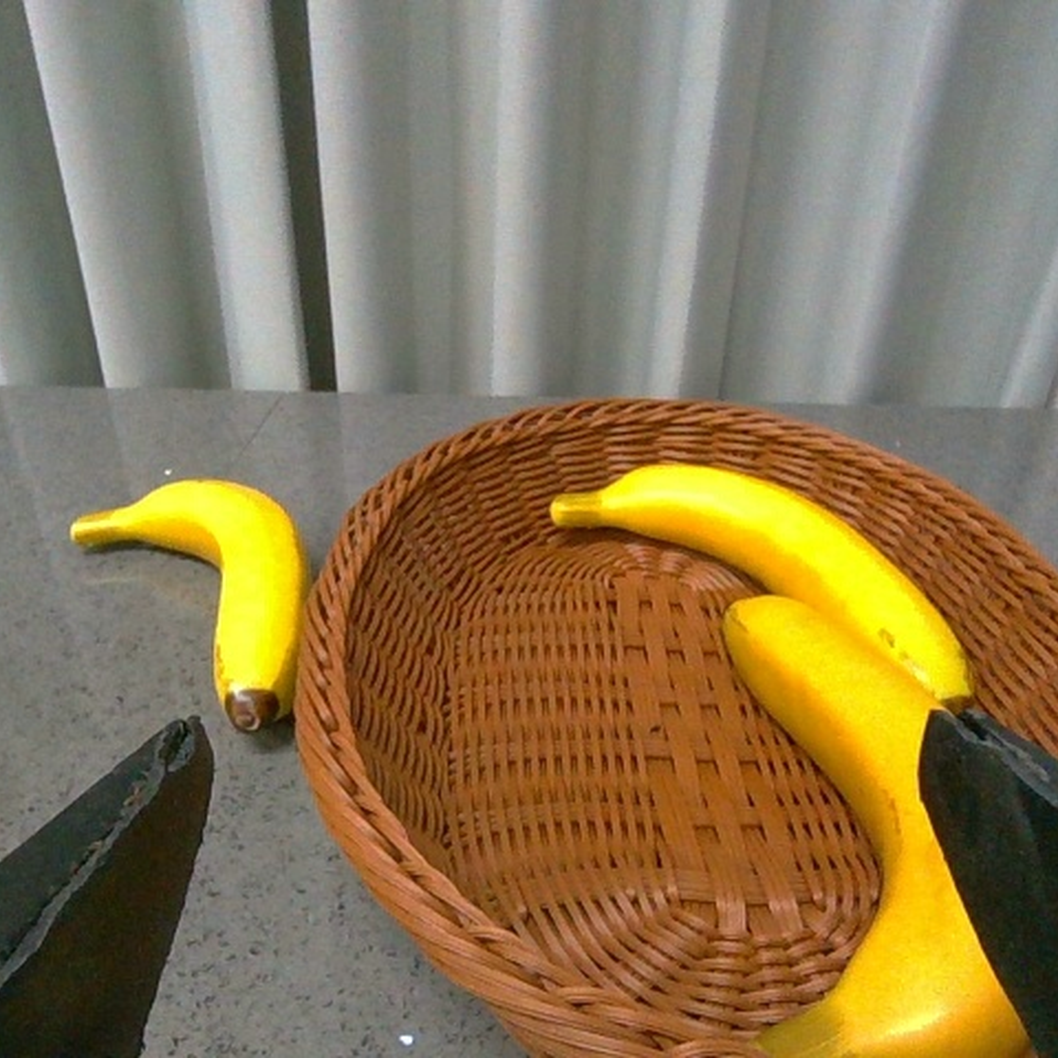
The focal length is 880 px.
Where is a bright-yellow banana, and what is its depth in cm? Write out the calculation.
Location: (743, 519)
Endpoints: (617, 480), (955, 637)
Apparent span = sqrt((955 - 617)**2 + (637 - 480)**2) = 373 px
Physical span ~ 15.8 cm
Distance from the camera = focal length * physical span / apparent span = 880 * 15.8 / 373 = 37.3 cm
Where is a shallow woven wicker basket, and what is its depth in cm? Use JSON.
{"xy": [547, 776], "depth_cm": 29.5}
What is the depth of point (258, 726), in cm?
31.6
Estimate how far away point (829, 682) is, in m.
0.285
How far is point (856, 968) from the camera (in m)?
0.198
